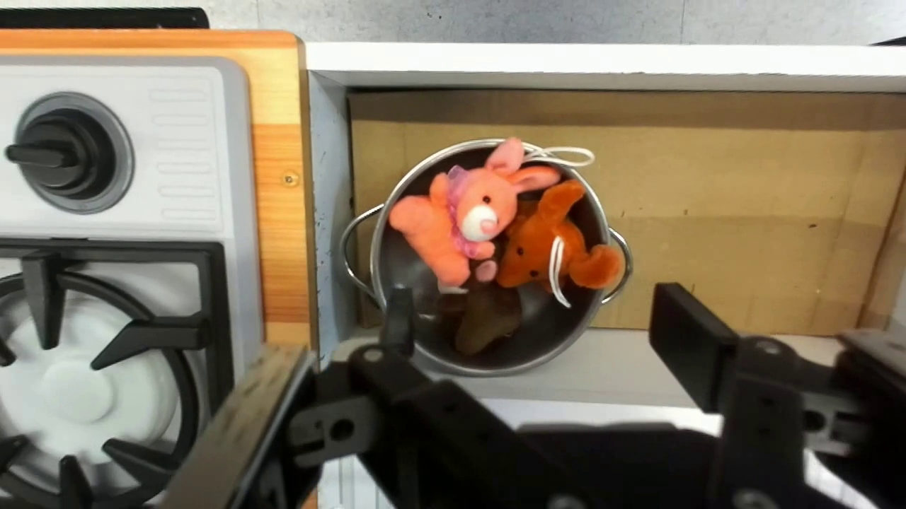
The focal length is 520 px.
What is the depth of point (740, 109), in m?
0.285
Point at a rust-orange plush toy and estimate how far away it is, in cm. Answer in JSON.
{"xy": [541, 240], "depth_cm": 26.0}
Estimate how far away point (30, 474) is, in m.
0.234
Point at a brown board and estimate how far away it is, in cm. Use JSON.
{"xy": [744, 254], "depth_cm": 30.9}
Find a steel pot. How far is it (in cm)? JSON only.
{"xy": [544, 326], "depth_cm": 28.1}
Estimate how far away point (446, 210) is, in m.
0.257
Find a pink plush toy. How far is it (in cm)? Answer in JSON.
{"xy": [429, 233], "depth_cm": 25.7}
